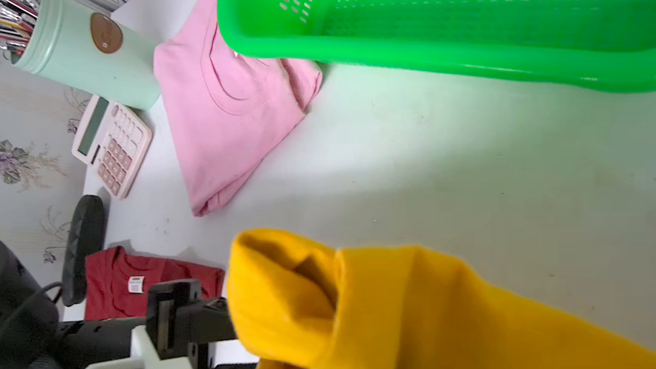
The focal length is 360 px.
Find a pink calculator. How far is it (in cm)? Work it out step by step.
Position in the image: (113, 135)
Opposite edges: (97, 171), (126, 107)
Size in pixels = √((126 − 97)² + (171 − 107)²) = 70 px
Physical size ≈ 10.9 cm
Depth = focal length × physical size / size in pixels = 360 × 10.9 / 70 = 56.1 cm
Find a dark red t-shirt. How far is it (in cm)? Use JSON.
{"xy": [113, 266], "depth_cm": 50.3}
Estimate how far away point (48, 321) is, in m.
0.221
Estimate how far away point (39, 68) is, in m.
0.447
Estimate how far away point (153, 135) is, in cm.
52.7
